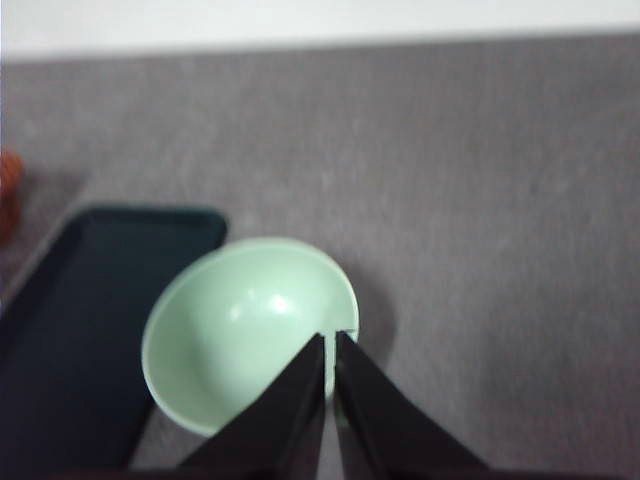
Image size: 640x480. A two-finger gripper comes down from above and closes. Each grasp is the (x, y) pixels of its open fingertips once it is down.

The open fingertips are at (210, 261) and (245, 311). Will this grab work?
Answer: Yes

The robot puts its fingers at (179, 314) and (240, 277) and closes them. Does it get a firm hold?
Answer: No

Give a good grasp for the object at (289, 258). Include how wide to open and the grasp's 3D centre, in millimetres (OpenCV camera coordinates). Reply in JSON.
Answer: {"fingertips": [[147, 452], [232, 380]], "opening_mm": 63, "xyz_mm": [-86, 111, 285]}

